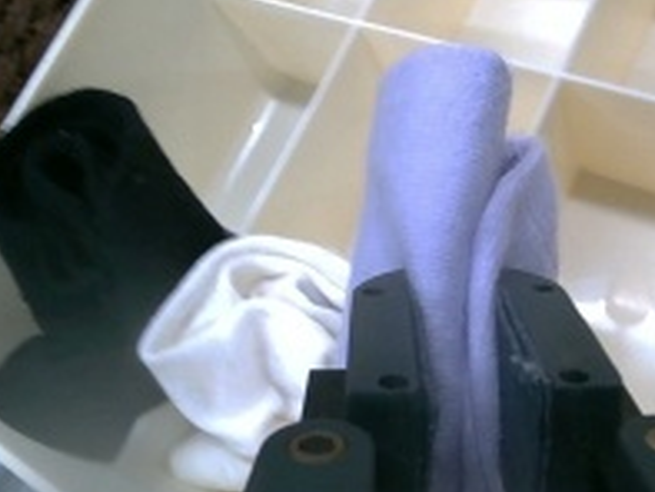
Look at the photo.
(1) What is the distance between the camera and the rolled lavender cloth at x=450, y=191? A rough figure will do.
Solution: 9 cm.
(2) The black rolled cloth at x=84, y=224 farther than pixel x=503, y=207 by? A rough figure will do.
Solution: 8 cm.
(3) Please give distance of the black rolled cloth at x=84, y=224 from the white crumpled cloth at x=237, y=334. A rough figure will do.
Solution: 5 cm.
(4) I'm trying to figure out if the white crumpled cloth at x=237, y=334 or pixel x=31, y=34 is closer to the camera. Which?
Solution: The white crumpled cloth at x=237, y=334.
